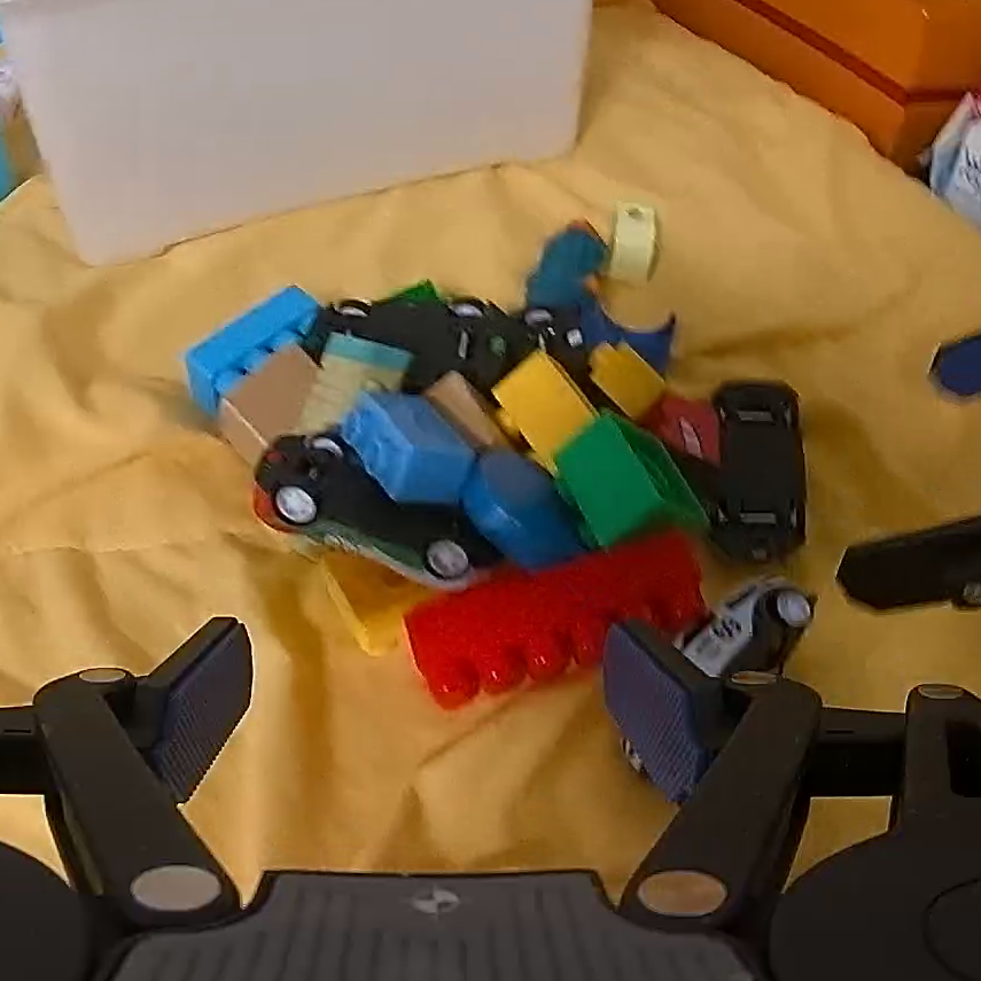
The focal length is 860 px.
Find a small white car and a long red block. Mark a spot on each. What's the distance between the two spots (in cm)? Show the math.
Small white car: pixel (747, 623), depth ≈ 20.0 cm
Long red block: pixel (553, 623), depth ≈ 20.4 cm
Difference in the image plane ≈ 4.9 cm
Depth difference = 20.4 − 20.0 = 0.4 cm
Straight-line distance = √(difference in the image plane² + depth difference²) = √(4.9² + 0.4²) = 4.9 cm
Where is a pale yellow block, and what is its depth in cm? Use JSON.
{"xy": [631, 242], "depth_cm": 32.0}
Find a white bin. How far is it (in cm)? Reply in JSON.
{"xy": [300, 43], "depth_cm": 30.7}
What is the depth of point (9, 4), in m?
0.247
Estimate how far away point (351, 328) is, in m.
0.275
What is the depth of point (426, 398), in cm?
24.9
